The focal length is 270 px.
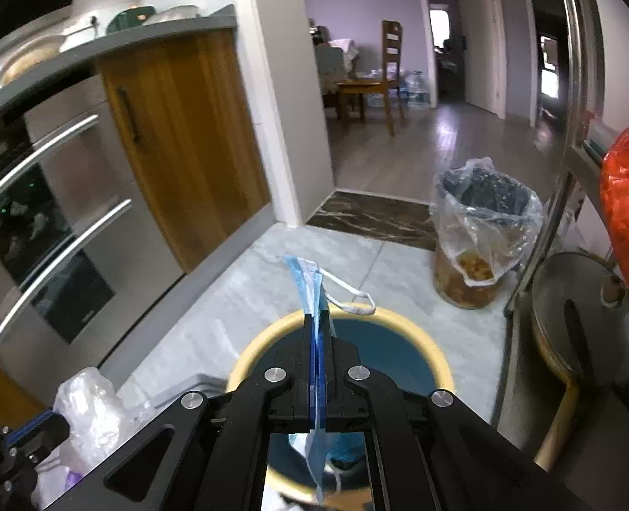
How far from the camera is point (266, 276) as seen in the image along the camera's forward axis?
82.4cm

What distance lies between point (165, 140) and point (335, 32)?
312.0 centimetres

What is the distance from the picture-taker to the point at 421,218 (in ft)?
3.085

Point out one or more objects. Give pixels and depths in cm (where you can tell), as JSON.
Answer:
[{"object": "clear bag", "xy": [485, 234]}, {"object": "round bin", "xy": [408, 351], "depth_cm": 32.7}]

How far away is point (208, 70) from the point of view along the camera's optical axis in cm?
58.1

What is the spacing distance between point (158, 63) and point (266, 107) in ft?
1.214

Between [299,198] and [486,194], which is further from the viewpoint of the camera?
[299,198]

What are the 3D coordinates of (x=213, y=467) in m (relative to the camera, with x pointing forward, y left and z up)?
(0.042, 0.022, -0.047)

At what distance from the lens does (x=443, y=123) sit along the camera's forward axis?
1987 millimetres

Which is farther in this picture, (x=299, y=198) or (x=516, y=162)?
(x=516, y=162)

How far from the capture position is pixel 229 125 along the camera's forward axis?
0.721m

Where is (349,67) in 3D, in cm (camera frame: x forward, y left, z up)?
(219.9, -34.8, 190.6)

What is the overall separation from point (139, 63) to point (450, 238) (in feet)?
2.672

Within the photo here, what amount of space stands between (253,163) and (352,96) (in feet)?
6.269

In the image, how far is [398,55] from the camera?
4.972 feet

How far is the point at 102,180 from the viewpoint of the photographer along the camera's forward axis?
17.16 inches

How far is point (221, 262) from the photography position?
843mm

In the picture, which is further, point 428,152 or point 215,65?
point 428,152
